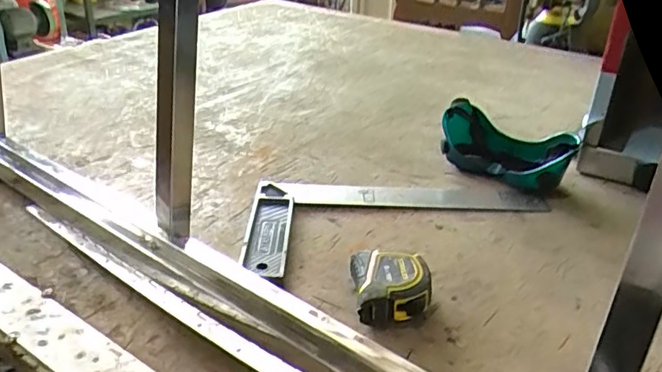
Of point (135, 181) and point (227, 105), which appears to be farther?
point (227, 105)

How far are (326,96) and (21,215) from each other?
589mm

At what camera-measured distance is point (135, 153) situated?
779 mm

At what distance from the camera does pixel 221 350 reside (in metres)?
0.442

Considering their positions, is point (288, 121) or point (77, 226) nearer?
point (77, 226)

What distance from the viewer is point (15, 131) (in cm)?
83.6

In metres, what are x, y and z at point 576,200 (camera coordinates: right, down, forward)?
(0.308, 0.019, 0.693)

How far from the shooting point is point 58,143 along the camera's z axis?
0.798 metres

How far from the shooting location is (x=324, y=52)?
1376 mm

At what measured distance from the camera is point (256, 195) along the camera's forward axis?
0.672 m

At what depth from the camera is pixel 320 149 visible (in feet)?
2.709

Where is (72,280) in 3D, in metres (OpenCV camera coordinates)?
(-0.251, 0.092, 0.537)

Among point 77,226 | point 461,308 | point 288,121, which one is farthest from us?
point 288,121

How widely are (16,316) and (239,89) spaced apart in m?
0.675

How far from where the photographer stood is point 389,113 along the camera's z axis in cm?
95.2

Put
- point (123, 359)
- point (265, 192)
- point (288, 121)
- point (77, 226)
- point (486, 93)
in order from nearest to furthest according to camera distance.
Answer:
point (123, 359) < point (77, 226) < point (265, 192) < point (288, 121) < point (486, 93)

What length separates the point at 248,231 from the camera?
2.014 ft

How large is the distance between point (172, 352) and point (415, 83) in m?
0.805

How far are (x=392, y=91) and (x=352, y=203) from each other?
454mm

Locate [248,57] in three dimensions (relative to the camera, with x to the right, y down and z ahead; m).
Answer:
(-0.198, -0.309, 1.329)

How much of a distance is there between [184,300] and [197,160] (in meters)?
0.321

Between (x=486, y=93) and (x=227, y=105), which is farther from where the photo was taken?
(x=486, y=93)

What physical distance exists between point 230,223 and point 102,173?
0.719 ft
